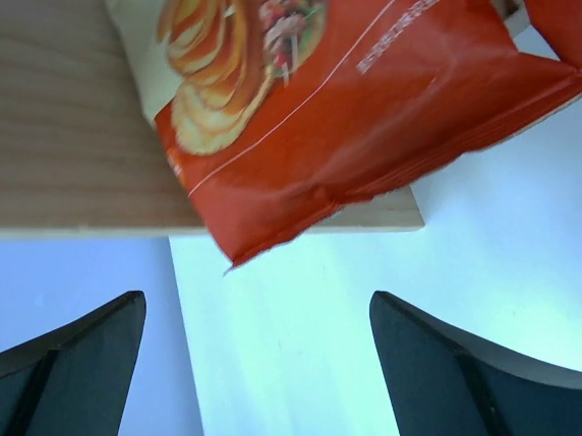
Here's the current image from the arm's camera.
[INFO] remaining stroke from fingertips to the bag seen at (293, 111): 6.3 centimeters
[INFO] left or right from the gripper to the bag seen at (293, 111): right
